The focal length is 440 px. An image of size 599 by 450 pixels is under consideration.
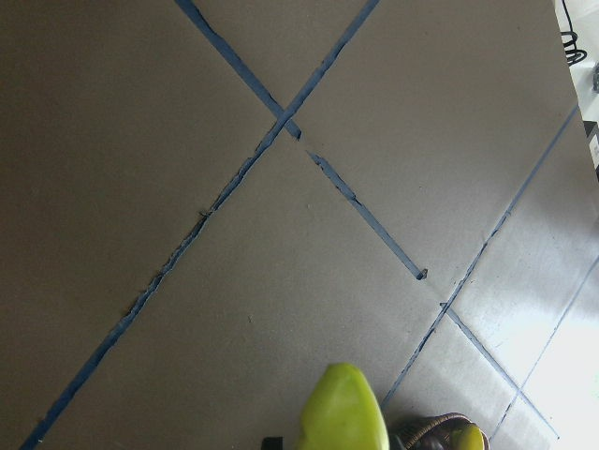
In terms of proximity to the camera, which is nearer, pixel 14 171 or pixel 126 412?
pixel 14 171

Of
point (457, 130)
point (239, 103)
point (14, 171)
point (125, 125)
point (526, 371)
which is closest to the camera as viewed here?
point (14, 171)

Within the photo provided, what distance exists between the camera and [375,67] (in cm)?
43.3

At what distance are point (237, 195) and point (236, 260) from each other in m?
0.06

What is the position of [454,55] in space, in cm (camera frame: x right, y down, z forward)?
(17.6, -19.5, 49.6)

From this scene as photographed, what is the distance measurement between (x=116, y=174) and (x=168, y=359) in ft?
0.56

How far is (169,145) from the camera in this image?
0.34 m

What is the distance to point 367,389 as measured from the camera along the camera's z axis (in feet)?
0.64

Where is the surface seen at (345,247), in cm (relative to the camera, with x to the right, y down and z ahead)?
(5.0, 2.1, 47.8)

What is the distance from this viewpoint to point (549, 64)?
2.023 ft

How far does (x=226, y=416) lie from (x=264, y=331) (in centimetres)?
9.5

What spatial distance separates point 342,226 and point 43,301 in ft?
0.92

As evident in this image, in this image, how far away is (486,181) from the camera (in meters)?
0.60

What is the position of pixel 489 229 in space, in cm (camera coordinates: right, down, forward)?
(28.0, 0.3, 64.1)

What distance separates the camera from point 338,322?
0.50 meters

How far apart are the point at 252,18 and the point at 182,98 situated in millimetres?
87

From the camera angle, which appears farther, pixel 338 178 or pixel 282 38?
pixel 338 178

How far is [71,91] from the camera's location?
0.29 m

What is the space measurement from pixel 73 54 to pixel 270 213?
0.654 feet

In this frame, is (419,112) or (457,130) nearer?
(419,112)

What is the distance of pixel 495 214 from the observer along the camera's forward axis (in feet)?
2.10

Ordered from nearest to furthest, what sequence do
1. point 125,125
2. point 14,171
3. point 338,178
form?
point 14,171
point 125,125
point 338,178

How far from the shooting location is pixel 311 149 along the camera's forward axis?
0.41 meters
